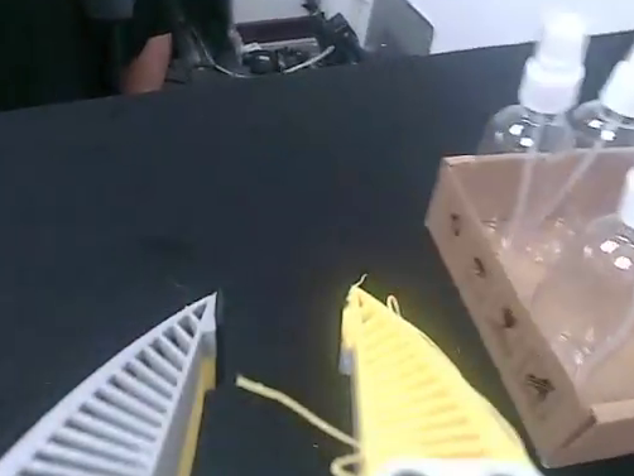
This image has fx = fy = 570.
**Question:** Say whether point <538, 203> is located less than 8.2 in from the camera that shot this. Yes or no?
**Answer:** No.

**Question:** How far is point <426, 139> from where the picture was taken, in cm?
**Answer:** 36.0 cm, roughly.

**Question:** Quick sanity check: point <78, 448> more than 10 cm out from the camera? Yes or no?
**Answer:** No.

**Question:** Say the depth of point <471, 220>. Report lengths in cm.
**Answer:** Approximately 26.1 cm.

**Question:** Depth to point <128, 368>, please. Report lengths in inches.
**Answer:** 3.9 in from the camera.

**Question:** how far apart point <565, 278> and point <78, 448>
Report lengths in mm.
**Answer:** ~205 mm

